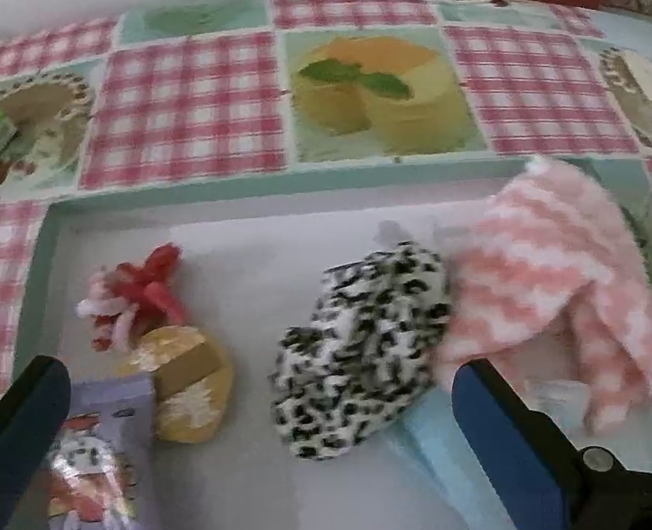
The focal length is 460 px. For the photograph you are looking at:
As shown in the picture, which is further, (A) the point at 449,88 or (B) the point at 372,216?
(A) the point at 449,88

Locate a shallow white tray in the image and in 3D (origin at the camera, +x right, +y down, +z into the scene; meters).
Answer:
(249, 522), at (-0.027, 0.107, 0.167)

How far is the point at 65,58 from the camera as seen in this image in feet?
0.92

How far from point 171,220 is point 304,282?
7.4 cm

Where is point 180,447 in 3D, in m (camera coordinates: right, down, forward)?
(-0.059, 0.079, 0.178)

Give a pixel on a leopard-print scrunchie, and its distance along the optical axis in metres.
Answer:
[362,357], 0.162 metres

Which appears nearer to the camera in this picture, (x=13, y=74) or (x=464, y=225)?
(x=464, y=225)

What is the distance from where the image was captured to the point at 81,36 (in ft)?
0.95

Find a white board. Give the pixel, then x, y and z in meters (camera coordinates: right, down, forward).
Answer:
(92, 4), at (-0.199, -0.228, 0.319)

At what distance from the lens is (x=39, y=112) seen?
0.858 feet

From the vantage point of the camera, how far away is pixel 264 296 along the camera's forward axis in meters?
0.21

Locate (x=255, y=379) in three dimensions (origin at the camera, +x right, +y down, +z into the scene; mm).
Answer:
(-29, 50, 193)

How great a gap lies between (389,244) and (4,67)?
325mm

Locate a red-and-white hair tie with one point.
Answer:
(137,297)

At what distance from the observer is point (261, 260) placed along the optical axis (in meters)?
0.22

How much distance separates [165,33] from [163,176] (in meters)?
0.13

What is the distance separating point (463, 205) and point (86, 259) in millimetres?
197

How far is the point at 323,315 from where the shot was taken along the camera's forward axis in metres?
0.17

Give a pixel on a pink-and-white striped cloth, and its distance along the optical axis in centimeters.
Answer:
[557, 289], 15.9 centimeters

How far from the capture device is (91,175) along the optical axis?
0.786ft

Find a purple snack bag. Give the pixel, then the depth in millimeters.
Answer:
[100,492], 144 millimeters

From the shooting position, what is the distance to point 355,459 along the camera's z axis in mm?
180
